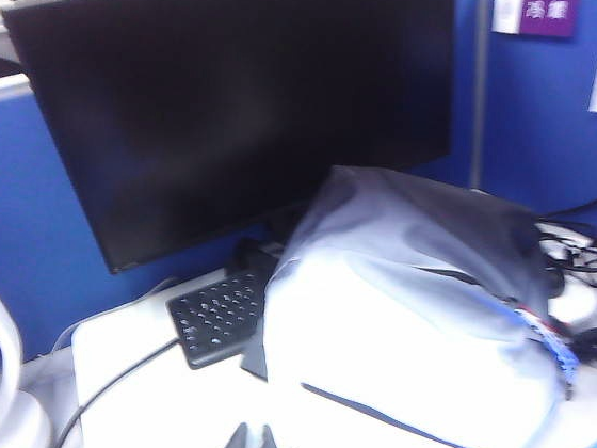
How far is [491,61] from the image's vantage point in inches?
40.38

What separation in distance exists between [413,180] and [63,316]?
64.0 centimetres

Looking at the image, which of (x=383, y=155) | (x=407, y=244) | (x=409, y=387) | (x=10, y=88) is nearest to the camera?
(x=409, y=387)

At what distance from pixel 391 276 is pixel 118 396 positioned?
1.372ft

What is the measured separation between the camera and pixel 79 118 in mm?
603

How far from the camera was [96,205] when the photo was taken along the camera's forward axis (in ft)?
2.156

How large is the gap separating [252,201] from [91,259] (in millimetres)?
309

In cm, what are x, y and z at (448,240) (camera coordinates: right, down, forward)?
(19.4, 2.1, 62.5)

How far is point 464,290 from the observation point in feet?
1.884

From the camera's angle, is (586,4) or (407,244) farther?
(586,4)

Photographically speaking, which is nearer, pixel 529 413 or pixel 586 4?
pixel 529 413

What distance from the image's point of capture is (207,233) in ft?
2.464

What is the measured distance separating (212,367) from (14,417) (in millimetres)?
278

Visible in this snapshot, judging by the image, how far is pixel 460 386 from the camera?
0.519m

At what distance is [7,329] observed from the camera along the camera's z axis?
2.094ft

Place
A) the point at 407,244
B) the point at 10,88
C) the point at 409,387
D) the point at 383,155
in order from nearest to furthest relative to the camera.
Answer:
the point at 409,387 → the point at 407,244 → the point at 10,88 → the point at 383,155

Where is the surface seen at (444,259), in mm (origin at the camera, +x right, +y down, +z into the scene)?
(182, 45, 604)

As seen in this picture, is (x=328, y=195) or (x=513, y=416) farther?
(x=328, y=195)

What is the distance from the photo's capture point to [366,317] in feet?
1.798

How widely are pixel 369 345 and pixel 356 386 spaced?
0.165ft

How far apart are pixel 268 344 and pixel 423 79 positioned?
1.696ft

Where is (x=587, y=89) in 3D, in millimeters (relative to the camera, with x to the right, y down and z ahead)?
(508, -237, 855)

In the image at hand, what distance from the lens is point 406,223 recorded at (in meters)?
0.623
